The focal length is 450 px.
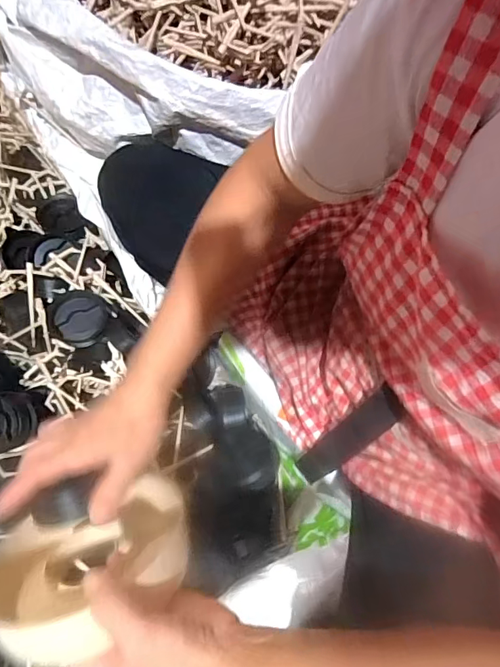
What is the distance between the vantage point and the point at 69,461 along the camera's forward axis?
34.9 cm

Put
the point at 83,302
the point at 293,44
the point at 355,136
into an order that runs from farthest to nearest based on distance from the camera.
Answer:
the point at 83,302
the point at 293,44
the point at 355,136

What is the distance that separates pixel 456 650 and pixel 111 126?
0.595 meters

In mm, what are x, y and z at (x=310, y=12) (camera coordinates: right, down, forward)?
(66, -352, 494)

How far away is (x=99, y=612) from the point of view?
27.6 cm

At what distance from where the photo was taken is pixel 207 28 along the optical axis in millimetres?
509

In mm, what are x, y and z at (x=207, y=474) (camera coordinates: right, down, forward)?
(-53, 174, 553)

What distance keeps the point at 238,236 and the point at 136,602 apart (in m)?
0.264

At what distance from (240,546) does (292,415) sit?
0.189m

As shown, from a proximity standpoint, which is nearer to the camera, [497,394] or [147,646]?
[497,394]

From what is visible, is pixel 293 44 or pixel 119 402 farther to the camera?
pixel 293 44

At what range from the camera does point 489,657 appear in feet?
0.857

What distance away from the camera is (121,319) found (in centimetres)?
61.8

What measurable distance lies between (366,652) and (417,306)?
0.215 meters

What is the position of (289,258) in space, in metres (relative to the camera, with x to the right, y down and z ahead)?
(0.042, -0.082, 0.488)

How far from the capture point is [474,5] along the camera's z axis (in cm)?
17.3

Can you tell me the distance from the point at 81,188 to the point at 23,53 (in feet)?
0.524

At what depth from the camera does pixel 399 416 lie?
37.9 centimetres

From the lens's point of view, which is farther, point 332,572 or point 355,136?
point 332,572

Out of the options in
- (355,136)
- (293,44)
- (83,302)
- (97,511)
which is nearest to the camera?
(355,136)

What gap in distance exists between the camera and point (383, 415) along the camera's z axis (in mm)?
389

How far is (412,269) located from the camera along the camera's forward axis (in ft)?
0.854

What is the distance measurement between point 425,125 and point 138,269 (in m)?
0.394
